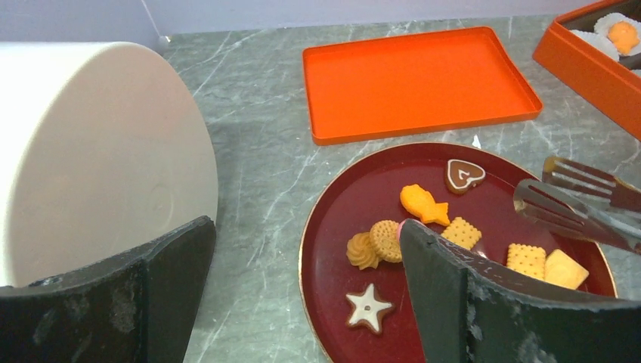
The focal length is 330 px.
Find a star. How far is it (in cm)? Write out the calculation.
Pixel: (370, 308)
Opposite edges: (346, 297), (383, 316)
Apparent span = √((383 − 346)² + (316 − 297)²) = 42 px
Real span ≈ 4.0 cm
Distance from the camera = focal length × real span / apparent span = 330 × 4.0 / 42 = 31.4 cm
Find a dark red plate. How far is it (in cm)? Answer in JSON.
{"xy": [359, 200], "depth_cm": 39.6}
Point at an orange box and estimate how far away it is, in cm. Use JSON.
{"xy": [599, 77], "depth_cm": 43.1}
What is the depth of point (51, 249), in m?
0.16
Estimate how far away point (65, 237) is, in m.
0.17
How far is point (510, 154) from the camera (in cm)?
42.0
